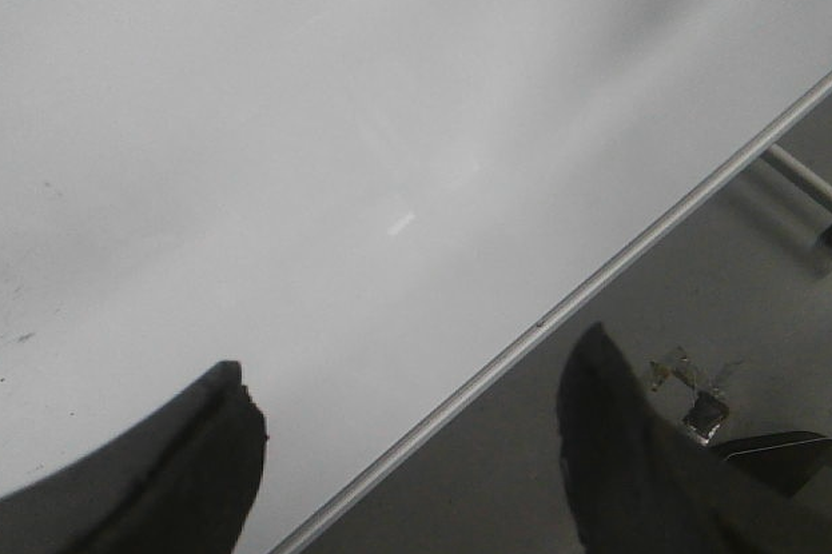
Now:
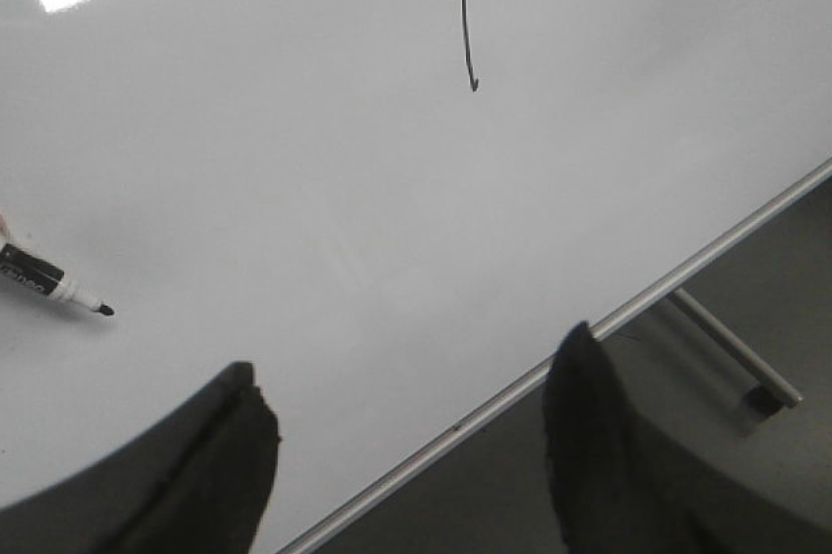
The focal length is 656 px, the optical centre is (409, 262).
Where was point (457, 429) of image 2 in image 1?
[541, 325]
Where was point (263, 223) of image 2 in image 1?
[306, 133]
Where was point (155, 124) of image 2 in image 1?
[162, 30]
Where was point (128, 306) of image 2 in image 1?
[172, 247]
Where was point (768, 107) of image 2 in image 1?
out of view
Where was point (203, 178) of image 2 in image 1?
[229, 88]
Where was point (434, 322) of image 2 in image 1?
[508, 218]
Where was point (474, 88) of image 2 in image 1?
out of view
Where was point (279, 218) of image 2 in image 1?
[324, 124]
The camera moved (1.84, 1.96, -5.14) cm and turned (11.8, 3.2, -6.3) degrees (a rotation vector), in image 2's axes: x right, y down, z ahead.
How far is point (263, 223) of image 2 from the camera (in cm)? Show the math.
Match in image 1: (306, 133)
Lens distortion: small
Without the rotation = (306, 133) rotated by (-11.8, -3.2, 6.3) degrees = (278, 257)
Shift in y = 257 − 223 = 34 px
Pixels from centre = 257 − 262 = -5 px
Depth = (focal length × move down − pixels from centre × move ahead) / shift = (656 × 1.96 − (-5) × (-5.14)) / 34 = (1285.76 − 25.7) / 34 = 1260.06 / 34 = 37.1 cm
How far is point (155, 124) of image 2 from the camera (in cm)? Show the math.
Match in image 1: (162, 30)
Lens distortion: small
Without the rotation = (162, 30) rotated by (-11.8, -3.2, 6.3) degrees = (153, 144)
Shift in y = 144 − 124 = 20 px
Pixels from centre = 144 − 262 = -118 px
Depth = (focal length × move down − pixels from centre × move ahead) / shift = (656 × 1.96 − (-118) × (-5.14)) / 20 = (1285.76 − 606.52) / 20 = 679.24 / 20 = 34.0 cm
